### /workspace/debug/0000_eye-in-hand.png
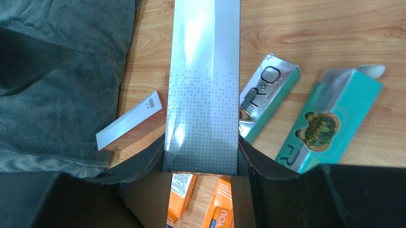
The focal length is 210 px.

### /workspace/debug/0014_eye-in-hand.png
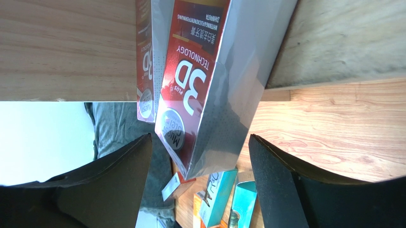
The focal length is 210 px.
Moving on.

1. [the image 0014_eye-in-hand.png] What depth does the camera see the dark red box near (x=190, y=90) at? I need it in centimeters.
In camera coordinates, the dark red box near (x=190, y=90) has a depth of 11.6 centimetres.
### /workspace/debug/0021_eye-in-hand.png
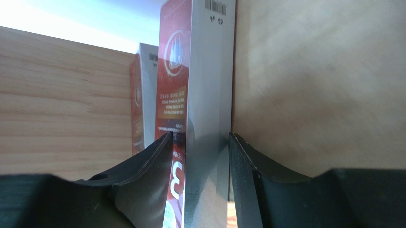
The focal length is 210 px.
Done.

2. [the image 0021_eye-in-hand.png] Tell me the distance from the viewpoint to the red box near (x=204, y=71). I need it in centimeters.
Relative to the camera, the red box near (x=204, y=71) sits at a depth of 13.9 centimetres.
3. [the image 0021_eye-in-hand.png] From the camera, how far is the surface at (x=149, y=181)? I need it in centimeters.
The z-distance from the camera to the surface at (x=149, y=181) is 8.7 centimetres.
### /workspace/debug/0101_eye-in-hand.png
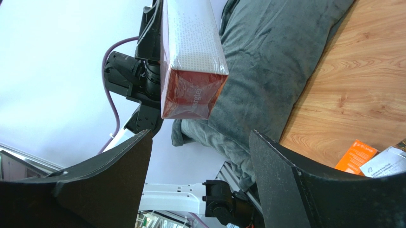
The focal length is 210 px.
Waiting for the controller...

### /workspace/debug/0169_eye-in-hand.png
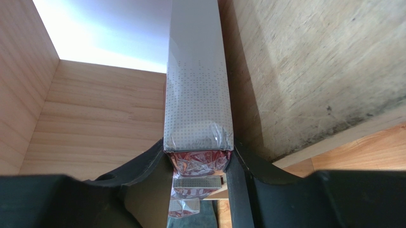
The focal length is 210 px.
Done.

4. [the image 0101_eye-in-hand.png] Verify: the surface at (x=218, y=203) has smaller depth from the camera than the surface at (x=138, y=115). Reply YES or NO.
NO
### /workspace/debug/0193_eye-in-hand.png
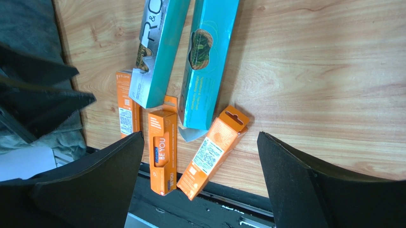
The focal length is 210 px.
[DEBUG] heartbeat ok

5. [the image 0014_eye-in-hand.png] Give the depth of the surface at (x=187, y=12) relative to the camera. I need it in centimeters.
Relative to the camera, the surface at (x=187, y=12) sits at a depth of 11.6 centimetres.
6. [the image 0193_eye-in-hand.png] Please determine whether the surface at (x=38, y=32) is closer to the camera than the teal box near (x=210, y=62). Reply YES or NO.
NO
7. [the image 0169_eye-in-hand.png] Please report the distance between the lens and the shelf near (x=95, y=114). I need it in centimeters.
In camera coordinates, the shelf near (x=95, y=114) has a depth of 28.5 centimetres.
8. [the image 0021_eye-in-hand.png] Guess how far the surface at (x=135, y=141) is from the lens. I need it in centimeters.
The scene depth at the surface at (x=135, y=141) is 23.9 centimetres.
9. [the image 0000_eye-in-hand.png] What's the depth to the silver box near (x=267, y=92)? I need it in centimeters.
The range from the camera to the silver box near (x=267, y=92) is 28.6 centimetres.
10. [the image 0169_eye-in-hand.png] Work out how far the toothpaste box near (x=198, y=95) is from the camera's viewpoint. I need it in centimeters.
The toothpaste box near (x=198, y=95) sits 12.4 centimetres from the camera.
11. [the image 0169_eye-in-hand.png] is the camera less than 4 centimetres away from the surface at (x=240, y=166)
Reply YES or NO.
NO
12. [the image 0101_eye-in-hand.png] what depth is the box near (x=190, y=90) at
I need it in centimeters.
From where the picture was taken, the box near (x=190, y=90) is about 13.8 centimetres away.
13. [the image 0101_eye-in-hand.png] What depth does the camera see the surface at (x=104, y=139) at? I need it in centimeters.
Judging by eye, the surface at (x=104, y=139) is 78.1 centimetres from the camera.
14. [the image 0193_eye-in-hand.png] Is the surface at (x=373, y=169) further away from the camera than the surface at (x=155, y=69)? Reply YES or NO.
NO
